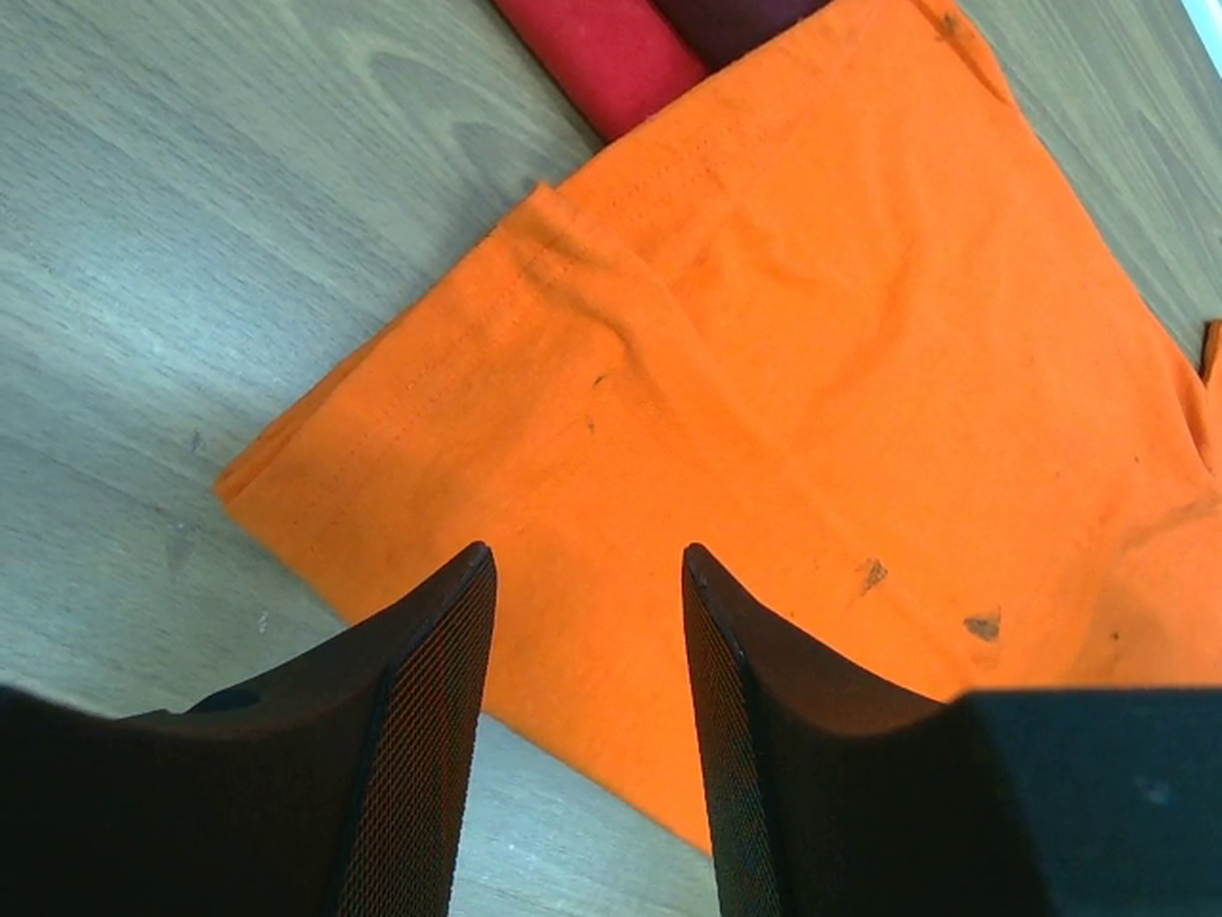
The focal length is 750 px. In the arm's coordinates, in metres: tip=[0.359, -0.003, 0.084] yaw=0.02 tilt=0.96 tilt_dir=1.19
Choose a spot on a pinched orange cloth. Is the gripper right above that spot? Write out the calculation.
Pinched orange cloth: at (825, 335)
Where the gripper would land: (481, 533)
Error right in the picture ≈ 0.128 m
Error up in the picture ≈ 0.063 m
Picture right, in the arm's axes = (cos(yaw), sin(yaw)) = (cos(0.02), sin(0.02)) = (1.000, 0.020)
Picture up, in the arm's axes = (-sin(yaw), cos(yaw)) = (-0.020, 1.000)
Move = error right × picture right + error up × picture up = 0.128 × (1.000, 0.020) + 0.063 × (-0.020, 1.000) = (0.127, 0.066) m
New position = tip + move = (0.359, -0.003) + (0.127, 0.066) = (0.486, 0.063) m
Distance to move = √(0.127² + 0.066²) = 0.143 m
Lined up (within 0.02 m)? 0.143 ≥ 0.02, so no
